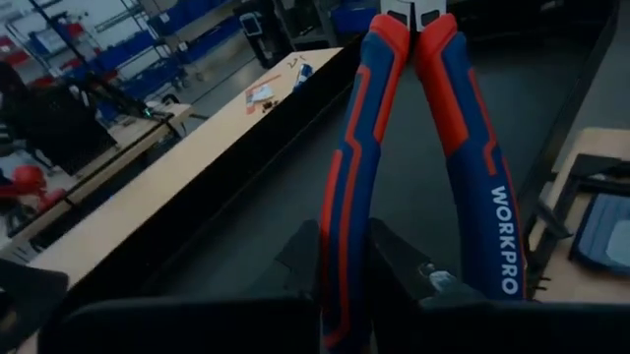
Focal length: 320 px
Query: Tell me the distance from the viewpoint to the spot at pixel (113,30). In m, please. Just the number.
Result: 4.060
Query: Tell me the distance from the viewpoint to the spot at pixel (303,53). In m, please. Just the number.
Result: 1.802
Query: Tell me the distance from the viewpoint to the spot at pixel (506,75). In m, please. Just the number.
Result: 0.250
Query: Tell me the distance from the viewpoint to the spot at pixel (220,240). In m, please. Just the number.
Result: 0.253
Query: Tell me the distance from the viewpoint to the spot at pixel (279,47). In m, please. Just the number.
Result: 3.501
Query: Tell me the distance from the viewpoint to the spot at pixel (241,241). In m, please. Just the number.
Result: 0.244
